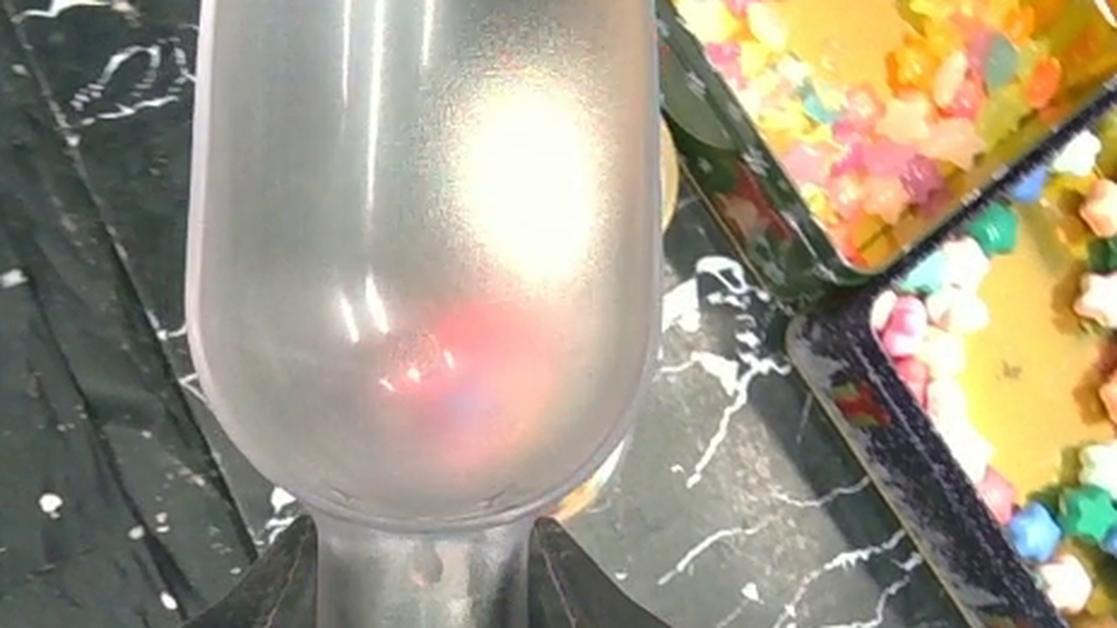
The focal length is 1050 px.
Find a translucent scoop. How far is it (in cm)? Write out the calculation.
Location: (427, 44)
Edge pixels: (205, 390), (639, 390)
Span in pixels = 639 - 205 = 434 px
True span: about 5.1 cm
Distance = focal length * true span / span in pixels = 1050 * 5.1 / 434 = 12.3 cm
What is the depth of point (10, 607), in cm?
34.8
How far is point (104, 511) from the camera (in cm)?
35.7
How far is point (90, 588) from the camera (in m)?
0.354
